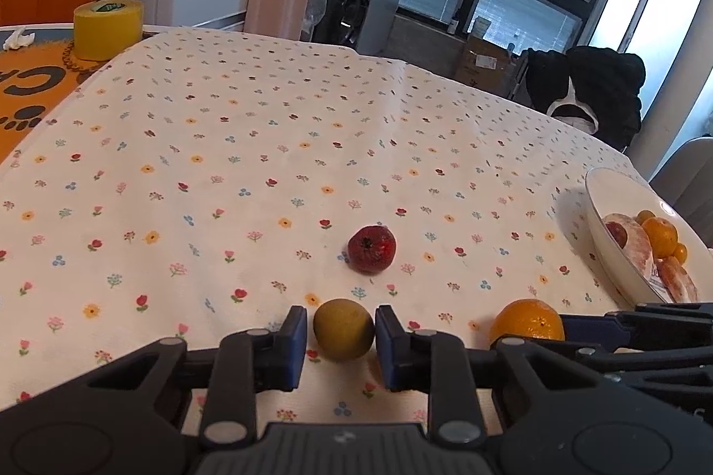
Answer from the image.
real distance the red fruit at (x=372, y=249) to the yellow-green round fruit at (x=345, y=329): 6.4 cm
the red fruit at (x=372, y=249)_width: 2.8 cm
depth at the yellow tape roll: 31.5 cm
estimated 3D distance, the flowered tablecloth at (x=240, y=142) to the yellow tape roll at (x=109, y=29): 21.6 cm
